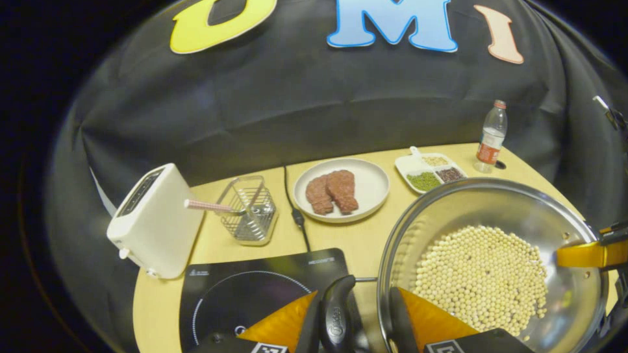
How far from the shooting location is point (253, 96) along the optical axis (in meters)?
0.47

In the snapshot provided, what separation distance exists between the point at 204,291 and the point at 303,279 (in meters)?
0.17

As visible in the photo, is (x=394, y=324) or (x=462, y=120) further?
(x=462, y=120)

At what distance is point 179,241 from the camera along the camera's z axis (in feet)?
1.16

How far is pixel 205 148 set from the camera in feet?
1.80

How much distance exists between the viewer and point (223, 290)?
0.807 ft

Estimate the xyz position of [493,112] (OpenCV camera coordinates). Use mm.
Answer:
(431, -207, 352)

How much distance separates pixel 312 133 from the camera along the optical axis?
1.811 ft

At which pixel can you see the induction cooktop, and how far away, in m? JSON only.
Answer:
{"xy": [243, 285], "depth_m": 0.250}

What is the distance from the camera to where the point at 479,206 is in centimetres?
18.8

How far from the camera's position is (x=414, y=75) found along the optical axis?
444 millimetres

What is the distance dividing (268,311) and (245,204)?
25.3 centimetres

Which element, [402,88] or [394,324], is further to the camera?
[402,88]

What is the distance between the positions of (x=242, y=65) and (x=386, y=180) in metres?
0.47

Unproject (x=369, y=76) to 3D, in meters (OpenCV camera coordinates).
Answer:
(0.125, -0.289, 0.455)

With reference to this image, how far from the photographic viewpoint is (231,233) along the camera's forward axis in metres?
0.36

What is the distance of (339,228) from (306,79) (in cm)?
39.5

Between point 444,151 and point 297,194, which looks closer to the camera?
point 297,194
